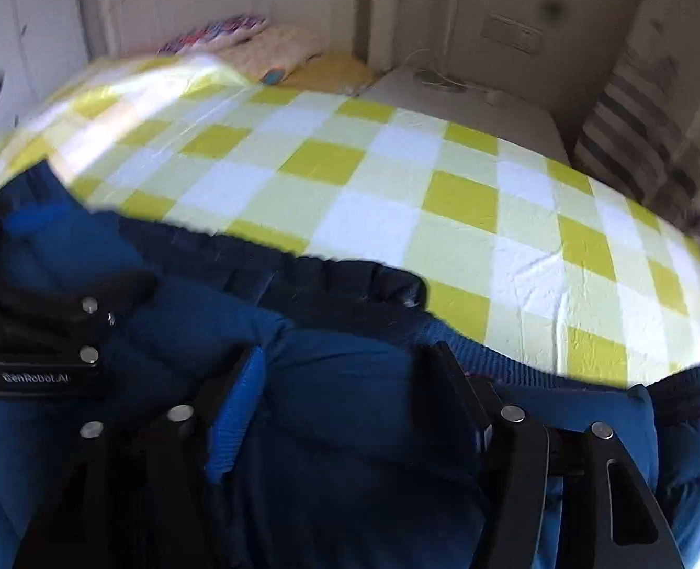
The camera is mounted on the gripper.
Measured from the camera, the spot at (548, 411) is 9.9 cm away.
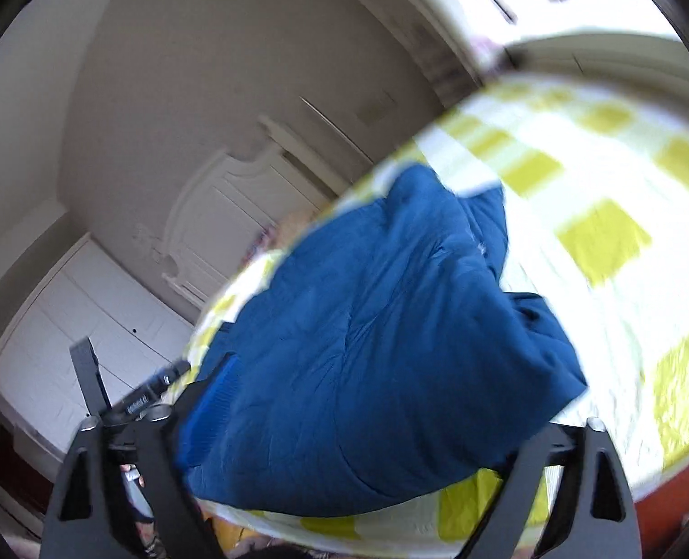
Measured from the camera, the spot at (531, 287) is 14.9 cm away.
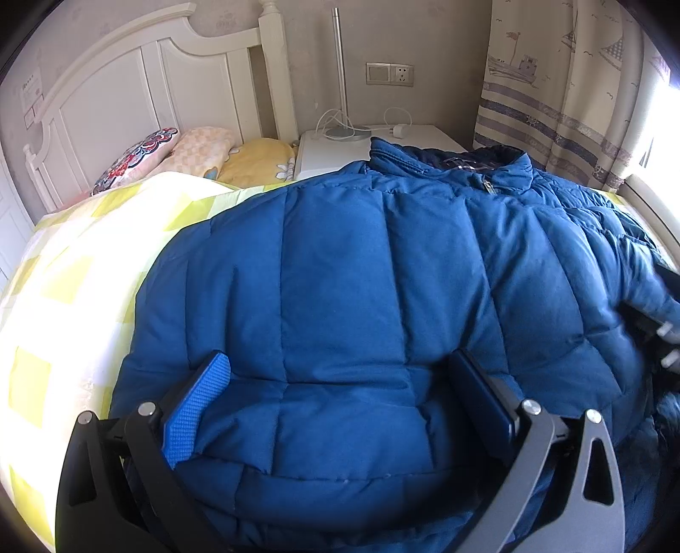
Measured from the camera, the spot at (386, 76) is 69.3 cm away.
